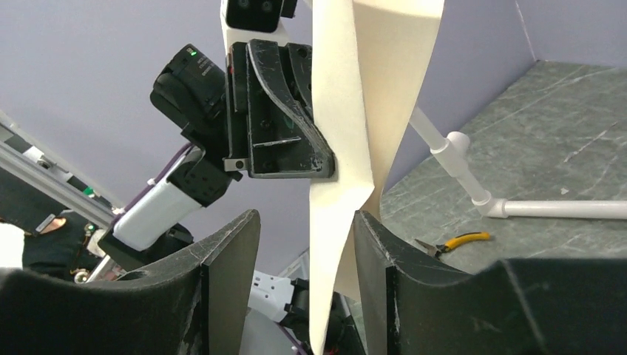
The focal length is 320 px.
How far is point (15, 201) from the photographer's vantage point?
78.1 centimetres

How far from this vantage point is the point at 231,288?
103 mm

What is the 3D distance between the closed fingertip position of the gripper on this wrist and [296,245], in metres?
0.774

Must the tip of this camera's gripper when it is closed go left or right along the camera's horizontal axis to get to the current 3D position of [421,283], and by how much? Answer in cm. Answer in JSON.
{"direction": "right", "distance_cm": 2.4}

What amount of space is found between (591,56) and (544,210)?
397 millimetres

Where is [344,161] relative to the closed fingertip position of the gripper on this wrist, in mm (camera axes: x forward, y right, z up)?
(22, 19, 26)

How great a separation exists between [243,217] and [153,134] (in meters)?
0.712

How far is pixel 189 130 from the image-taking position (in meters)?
0.320

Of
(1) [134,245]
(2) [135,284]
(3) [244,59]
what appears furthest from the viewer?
(1) [134,245]

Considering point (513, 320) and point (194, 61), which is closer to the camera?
point (513, 320)

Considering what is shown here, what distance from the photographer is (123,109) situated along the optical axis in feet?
2.331

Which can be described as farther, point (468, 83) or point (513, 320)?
point (468, 83)

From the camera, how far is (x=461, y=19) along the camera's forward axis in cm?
73.1

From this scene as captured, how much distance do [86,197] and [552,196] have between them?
93.0 centimetres

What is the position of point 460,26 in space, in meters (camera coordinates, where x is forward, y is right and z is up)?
(0.736, 0.326, 0.346)

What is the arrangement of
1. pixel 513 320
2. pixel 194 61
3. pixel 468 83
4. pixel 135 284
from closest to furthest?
pixel 513 320, pixel 135 284, pixel 194 61, pixel 468 83

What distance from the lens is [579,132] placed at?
22.57 inches

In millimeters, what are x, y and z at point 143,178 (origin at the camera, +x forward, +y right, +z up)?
(777, -429, -6)

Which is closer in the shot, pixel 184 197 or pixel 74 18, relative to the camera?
pixel 184 197

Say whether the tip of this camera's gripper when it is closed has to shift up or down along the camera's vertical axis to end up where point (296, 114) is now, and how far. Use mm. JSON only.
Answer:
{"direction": "up", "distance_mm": 57}

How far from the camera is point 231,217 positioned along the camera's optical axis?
0.818 m

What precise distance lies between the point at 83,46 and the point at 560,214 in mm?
930

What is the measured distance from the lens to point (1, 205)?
0.768 m

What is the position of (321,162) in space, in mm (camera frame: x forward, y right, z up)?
(183, 1, 8)

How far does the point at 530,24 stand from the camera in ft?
2.457

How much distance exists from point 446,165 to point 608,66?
1.417 feet

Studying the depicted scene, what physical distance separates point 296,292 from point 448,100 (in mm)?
585
